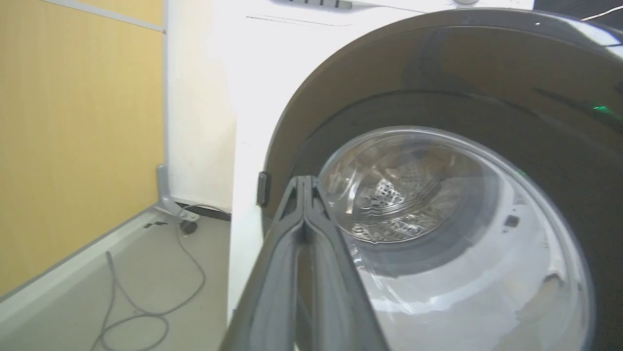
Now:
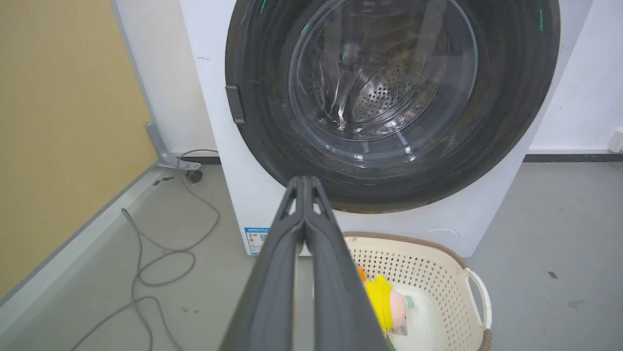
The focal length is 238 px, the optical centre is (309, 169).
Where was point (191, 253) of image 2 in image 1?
[165, 321]
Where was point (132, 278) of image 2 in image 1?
[94, 338]
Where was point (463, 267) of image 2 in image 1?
out of view
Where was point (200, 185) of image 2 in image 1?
[193, 239]
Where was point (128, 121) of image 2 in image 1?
[142, 161]
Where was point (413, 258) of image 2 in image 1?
out of view
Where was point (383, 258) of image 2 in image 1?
out of view
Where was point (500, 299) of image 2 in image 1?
out of view
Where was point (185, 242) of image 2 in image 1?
[161, 305]
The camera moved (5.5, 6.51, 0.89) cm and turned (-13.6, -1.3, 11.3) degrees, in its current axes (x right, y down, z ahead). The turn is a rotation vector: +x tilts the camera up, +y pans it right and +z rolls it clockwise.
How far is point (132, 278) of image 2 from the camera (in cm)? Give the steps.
In image 1: (94, 338)
Lens distortion: too large to triangulate
Depth ≈ 66.0 cm
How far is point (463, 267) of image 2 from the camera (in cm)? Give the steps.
In image 1: out of view, so can't triangulate
Depth ≈ 46.5 cm
